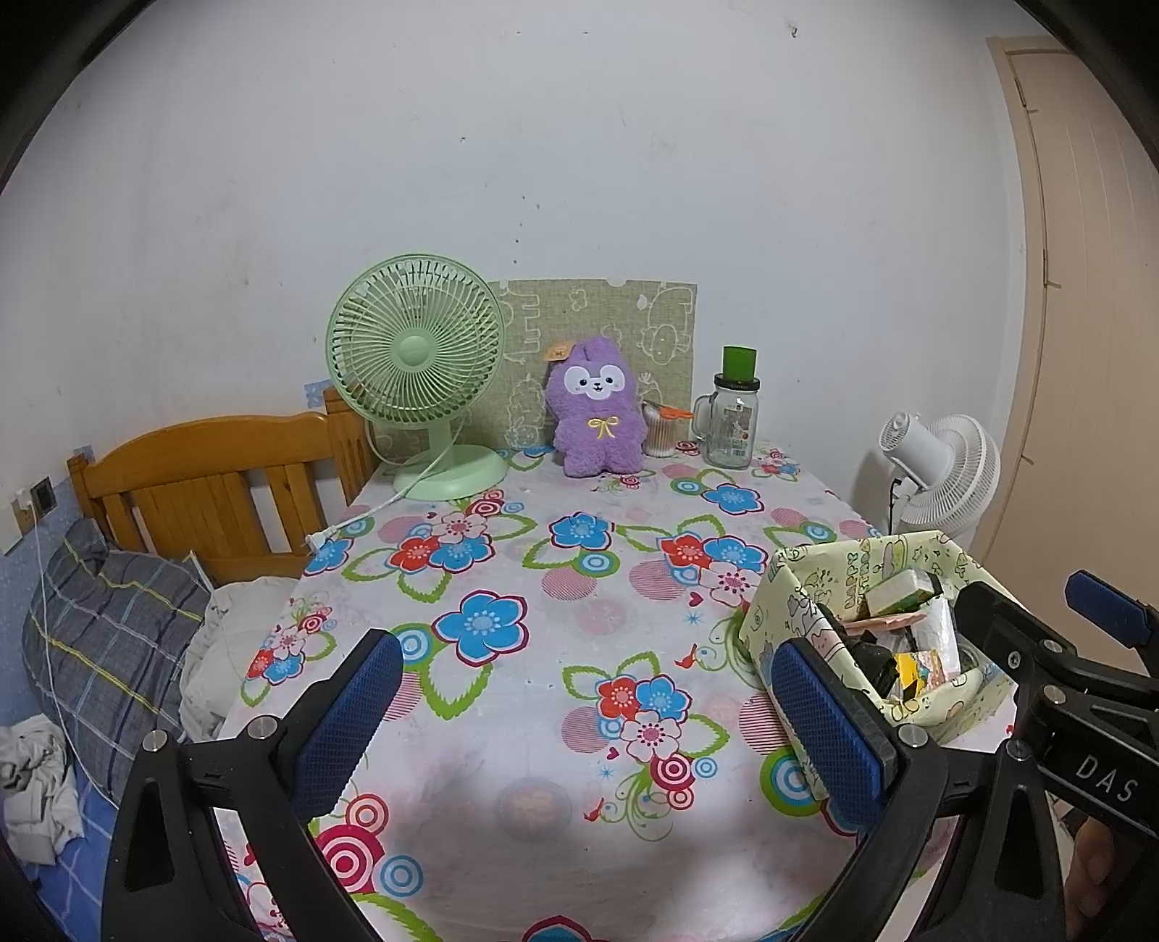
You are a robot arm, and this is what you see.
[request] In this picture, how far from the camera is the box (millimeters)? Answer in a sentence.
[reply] The box appears at a camera distance of 303 millimetres.
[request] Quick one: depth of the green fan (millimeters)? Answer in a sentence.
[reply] The distance from the camera to the green fan is 442 millimetres.
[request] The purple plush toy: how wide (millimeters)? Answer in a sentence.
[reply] The purple plush toy is approximately 122 millimetres in width.
